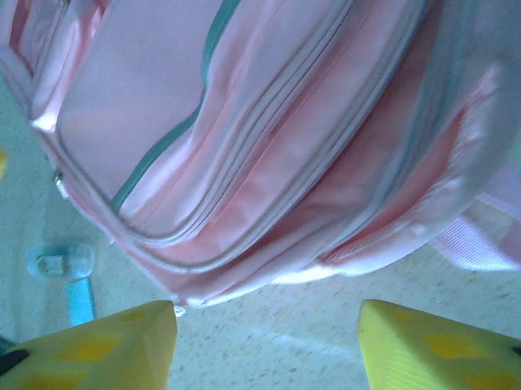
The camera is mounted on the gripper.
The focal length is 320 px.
Q1. Which direction, left or right as seen in the image, should the grey-green strip at pixel 225,18 be nudged to get it closer to the pink strap at pixel 461,243?
A1. right

Q2. Copying the photo's arrangement of the grey-green strip at pixel 225,18 and the pink strap at pixel 461,243 onto a shelf, which side would the grey-green strip at pixel 225,18 occupy, right or left?
A2. left

Q3. For a loop over y counting up from 0 in top-left-origin pixel coordinates, which is reached first, the pink strap at pixel 461,243 or the grey-green strip at pixel 225,18?
A3. the grey-green strip

